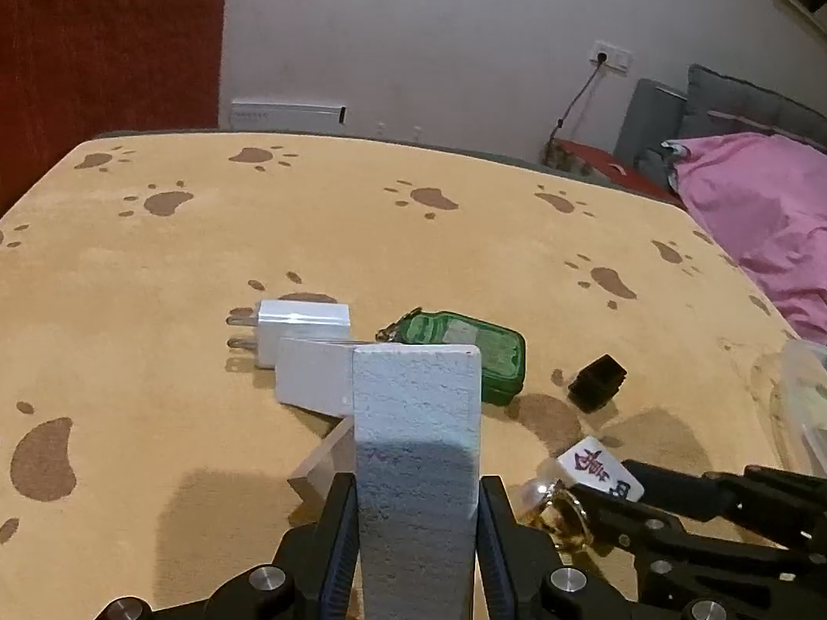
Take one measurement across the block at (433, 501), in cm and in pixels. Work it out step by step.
Actual size ≈ 2.8 cm
Edges: (359, 501), (477, 501)
Size in pixels = 477 − 359 = 118 px
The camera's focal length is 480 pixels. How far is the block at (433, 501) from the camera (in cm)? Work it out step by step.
Distance from the camera = focal length × actual size ÷ size in pixels = 480 × 2.8 ÷ 118 = 11.4 cm
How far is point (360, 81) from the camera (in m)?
1.44
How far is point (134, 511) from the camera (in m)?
0.16
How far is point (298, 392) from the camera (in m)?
0.21
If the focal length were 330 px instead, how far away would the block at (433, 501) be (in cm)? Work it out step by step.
Distance from the camera = focal length × actual size ÷ size in pixels = 330 × 2.8 ÷ 118 = 7.8 cm
